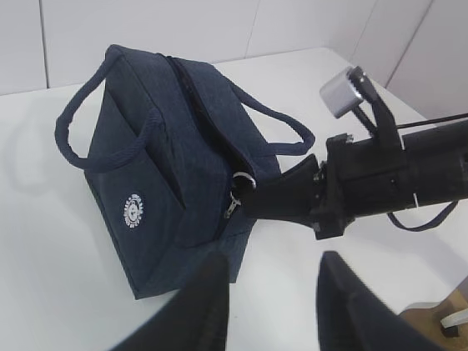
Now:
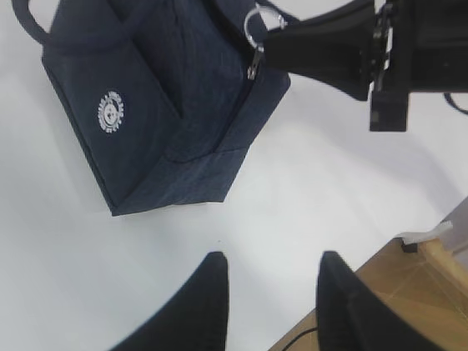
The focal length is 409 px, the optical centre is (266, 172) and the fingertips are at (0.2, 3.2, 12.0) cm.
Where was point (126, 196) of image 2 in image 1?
[146, 280]
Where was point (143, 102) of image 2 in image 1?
[158, 200]
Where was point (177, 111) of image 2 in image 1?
[181, 205]
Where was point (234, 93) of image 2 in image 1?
[221, 187]
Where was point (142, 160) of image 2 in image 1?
[158, 247]
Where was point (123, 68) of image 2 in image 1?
[142, 175]
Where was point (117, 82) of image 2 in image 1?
[137, 186]
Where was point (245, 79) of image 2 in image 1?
[230, 177]
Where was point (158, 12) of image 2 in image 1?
[157, 133]
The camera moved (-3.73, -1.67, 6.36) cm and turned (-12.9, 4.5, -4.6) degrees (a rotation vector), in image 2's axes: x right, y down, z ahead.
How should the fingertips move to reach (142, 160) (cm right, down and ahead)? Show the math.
In image 1: (158, 247)
Lens distortion: small
Without the rotation = (158, 247) rotated by (12.9, -4.5, 4.6) degrees = (122, 145)
Parallax in x = 122 - 142 = -20 px
Pixels from centre = 122 - 266 = -144 px
Depth = (focal length * move right - pixels from centre * move ahead) / parallax = (409 * (-3.73) - (-144) * 6.36) / (-20) = (-1525.57 - (-915.84)) / (-20) = -609.73 / (-20) = 30.5 cm
Right of the camera = (x - centre x) * depth / focal length = (142 - 266) * 30.5 / 409 = -9.2 cm
Down from the camera = (y - centre y) * depth / focal length = (160 - 172) * 30.5 / 409 = -0.9 cm
From the fingertips = (right, down, depth) - fingertips = (-9.2, -0.9, 30.5) - (0.2, 3.2, 12.0) = (-9.4, -4.1, 18.5) cm
Would closing now pinch that exact spot? no
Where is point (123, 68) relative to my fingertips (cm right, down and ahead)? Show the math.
In image 1: (142, 175)
Lens distortion: small
Without the rotation = (142, 175) rotated by (12.9, -4.5, 4.6) degrees = (106, 68)
Parallax in x = 106 - 123 = -17 px
Pixels from centre = 106 - 266 = -160 px
Depth = (focal length * move right - pixels from centre * move ahead) / parallax = (409 * (-3.73) - (-160) * 6.36) / (-17) = (-1525.57 - (-1017.6)) / (-17) = -507.97 / (-17) = 29.9 cm
Right of the camera: about -10.4 cm
Down from the camera: about -7.5 cm
From the fingertips = (right, down, depth) - fingertips = (-10.4, -7.5, 29.9) - (0.2, 3.2, 12.0) = (-10.6, -10.7, 17.9) cm
Would closing now pinch that exact spot? no
